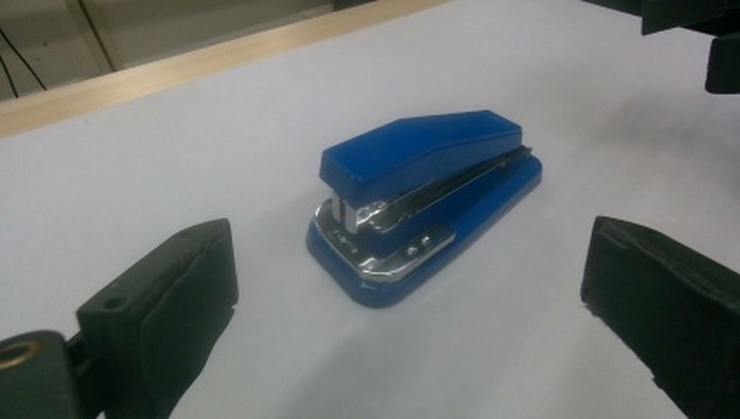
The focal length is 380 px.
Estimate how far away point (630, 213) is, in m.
0.201
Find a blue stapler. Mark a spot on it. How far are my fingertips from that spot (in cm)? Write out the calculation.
Where the fingertips would meet: at (402, 234), depth ≈ 11.4 cm
Blue stapler: at (433, 173), depth ≈ 15.5 cm
Forward = object depth - fingertip depth = 15.5 - 11.4 = 4.1 cm
Right of the fingertips ≈ 1.6 cm
Down from the fingertips ≈ -2.2 cm
Distance = sqrt(forward^2 + right^2 + down^2) = sqrt(4.1^2 + 1.6^2 + (-2.2)^2) = 4.9 cm
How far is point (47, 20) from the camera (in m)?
1.030
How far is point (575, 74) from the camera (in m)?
0.310
